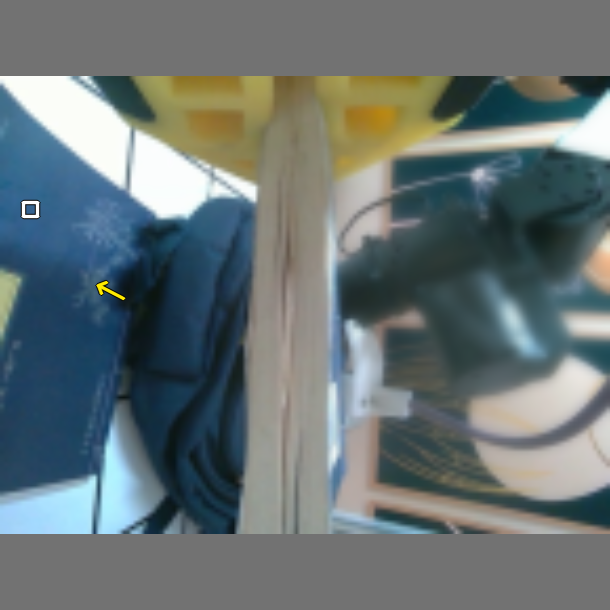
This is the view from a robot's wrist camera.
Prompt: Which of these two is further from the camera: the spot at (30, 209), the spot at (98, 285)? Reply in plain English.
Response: That's the spot at (98, 285).

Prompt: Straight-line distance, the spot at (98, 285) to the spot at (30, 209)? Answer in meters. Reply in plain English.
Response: Somewhere around 0.058 m.

